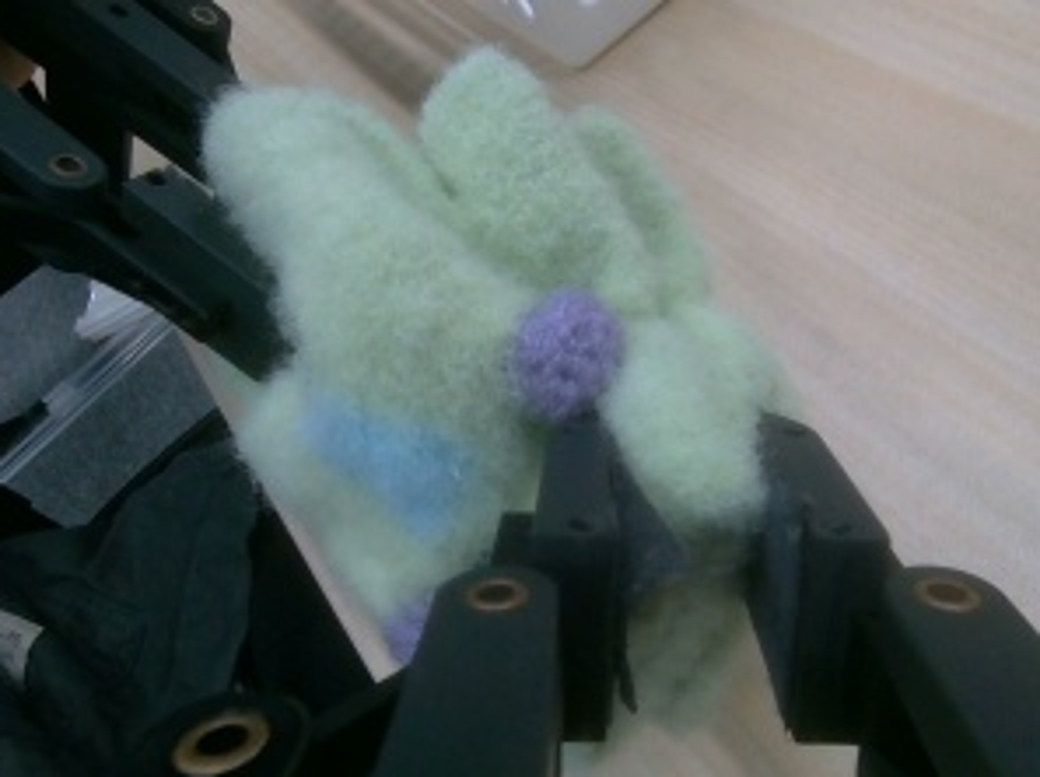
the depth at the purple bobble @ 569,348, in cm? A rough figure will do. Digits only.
9
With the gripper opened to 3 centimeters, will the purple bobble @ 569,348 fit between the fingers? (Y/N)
Y
